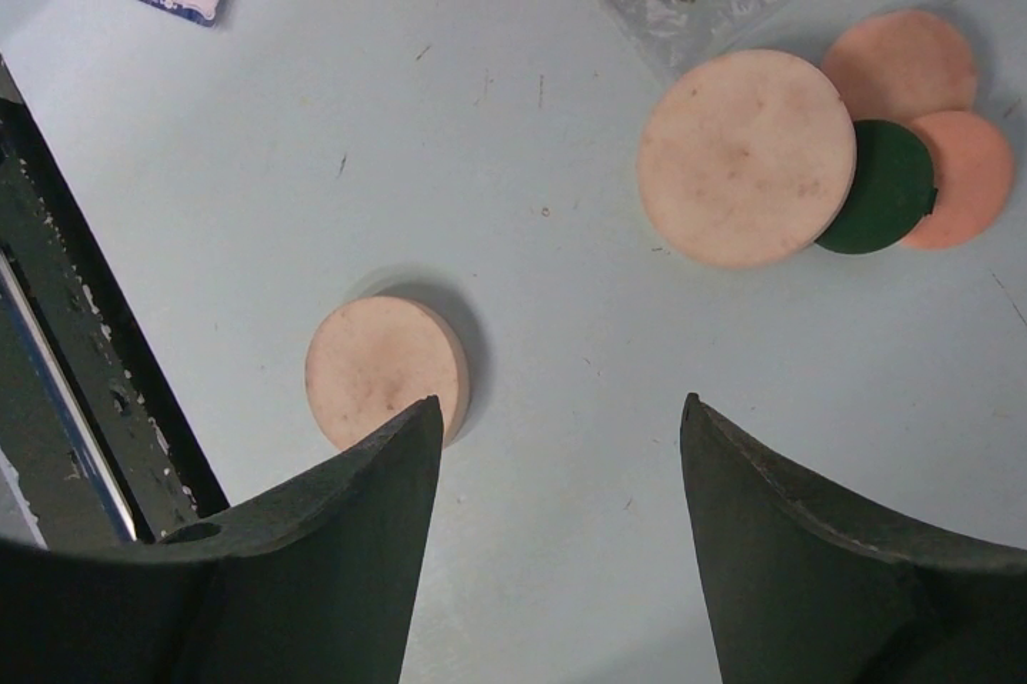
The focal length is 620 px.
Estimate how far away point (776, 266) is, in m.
0.268
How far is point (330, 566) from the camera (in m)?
0.078
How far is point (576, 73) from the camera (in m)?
0.288
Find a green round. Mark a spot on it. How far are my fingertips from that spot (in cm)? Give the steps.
Where the fingertips would meet: at (558, 413), depth ≈ 14.9 cm
Green round: at (890, 200), depth ≈ 23.7 cm
Ahead = object depth - fingertip depth = 23.7 - 14.9 = 8.8 cm
Right of the fingertips ≈ 12.8 cm
Down from the fingertips ≈ -7.2 cm
Total distance = √(ahead² + right² + down²) = √(8.8² + 12.8² + (-7.2)²) = 17.1 cm
